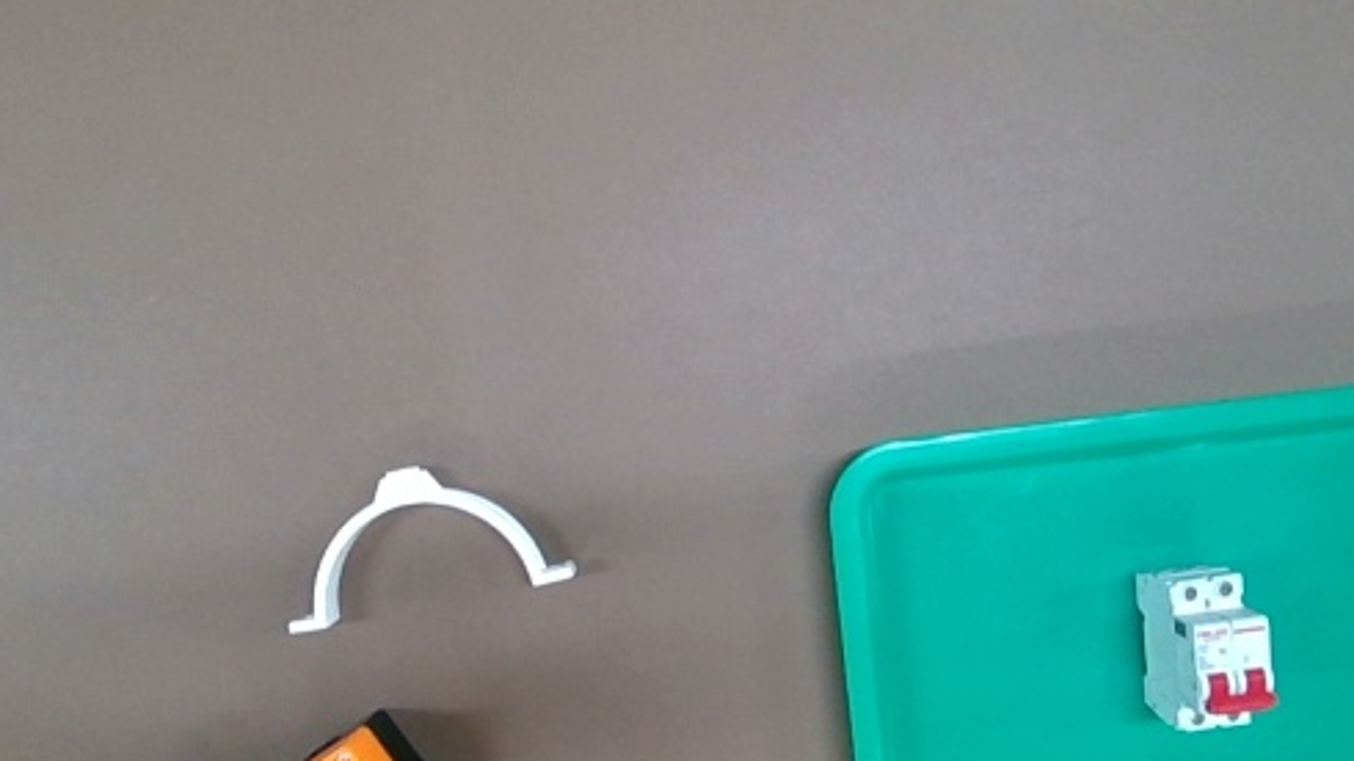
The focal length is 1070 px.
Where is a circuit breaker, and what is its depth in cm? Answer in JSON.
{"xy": [1209, 646], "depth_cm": 50.0}
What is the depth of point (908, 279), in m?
0.540
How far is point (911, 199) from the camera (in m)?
0.533
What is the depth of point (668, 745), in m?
0.579
